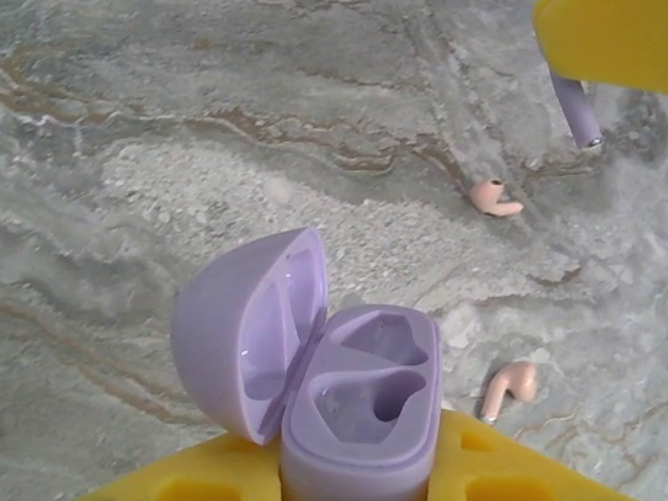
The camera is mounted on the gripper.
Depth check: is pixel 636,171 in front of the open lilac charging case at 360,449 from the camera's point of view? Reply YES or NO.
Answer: NO
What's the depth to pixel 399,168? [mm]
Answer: Close to 262 mm.
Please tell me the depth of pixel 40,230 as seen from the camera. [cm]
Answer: Looks like 17.7 cm.
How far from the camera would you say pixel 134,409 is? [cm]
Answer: Looks like 16.6 cm.
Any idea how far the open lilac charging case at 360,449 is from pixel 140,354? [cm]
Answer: It comes to 12.2 cm.
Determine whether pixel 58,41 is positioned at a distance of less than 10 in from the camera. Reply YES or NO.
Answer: YES
